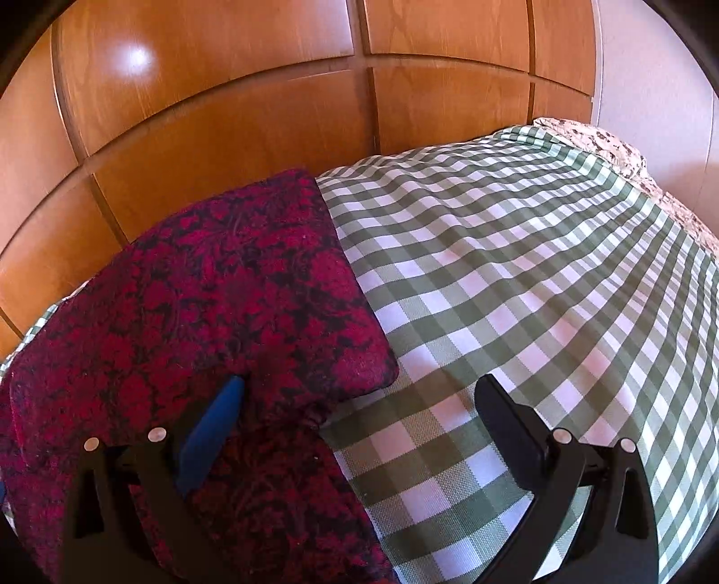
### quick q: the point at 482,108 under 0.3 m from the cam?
no

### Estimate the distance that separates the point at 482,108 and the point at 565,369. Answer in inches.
20.4 in

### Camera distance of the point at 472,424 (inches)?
4.4 in

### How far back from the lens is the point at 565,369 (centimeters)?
12.5 cm

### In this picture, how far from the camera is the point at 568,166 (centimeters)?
31.2 cm

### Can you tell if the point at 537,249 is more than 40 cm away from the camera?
no

